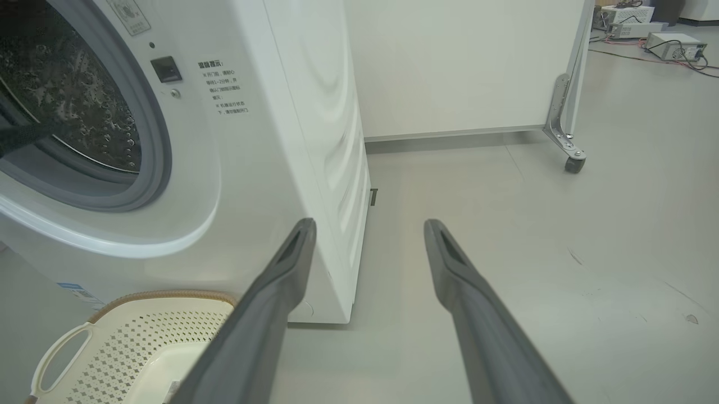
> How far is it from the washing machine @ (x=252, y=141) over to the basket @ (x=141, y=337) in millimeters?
481 millimetres
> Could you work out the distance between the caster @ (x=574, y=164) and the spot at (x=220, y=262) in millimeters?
898 millimetres
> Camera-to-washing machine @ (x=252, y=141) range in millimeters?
264 millimetres
